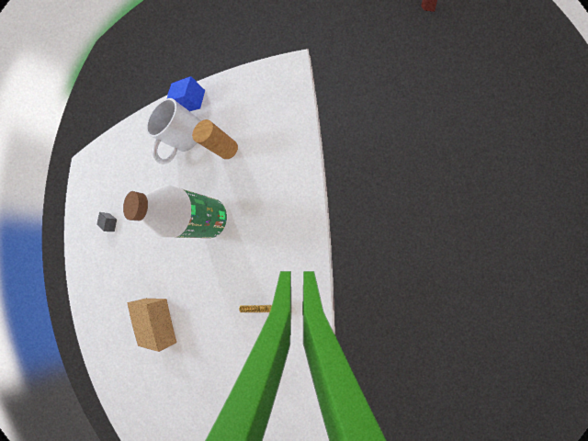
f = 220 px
Prompt: How far must I translate sideways so my jaws align with the surface at 305,123 (cm)?
Response: right 1.2 cm

Prompt: Tell me how to nudge the arm so it's aiming right at the block at 187,94.
a) left 19.8 cm and up 12.3 cm b) right 19.8 cm and down 12.3 cm c) left 19.8 cm and down 12.3 cm d) right 19.8 cm and up 12.3 cm
Response: a) left 19.8 cm and up 12.3 cm

Prompt: Which side would I find the bottle at 178,213 on relative to my fingers, left or right?
a) left b) right
Response: a) left

Prompt: Based on this wrist cam shot, is the mug at 174,131 left of where the TCP is now?
a) No b) Yes
Response: b) Yes

